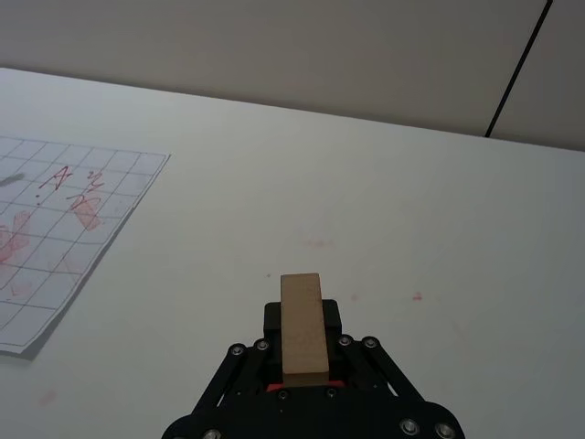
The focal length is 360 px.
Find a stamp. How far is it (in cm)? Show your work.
Position in the image: (303, 324)
Endpoints: (280, 331), (325, 328)
Span in pixels = sqrt((325 - 280)^2 + (331 - 328)^2) = 45 px
True span: about 1.8 cm
Depth = focal length * true span / span in pixels = 360 * 1.8 / 45 = 14.4 cm
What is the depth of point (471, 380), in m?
0.232
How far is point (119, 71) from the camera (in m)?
0.448
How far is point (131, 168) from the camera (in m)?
0.352
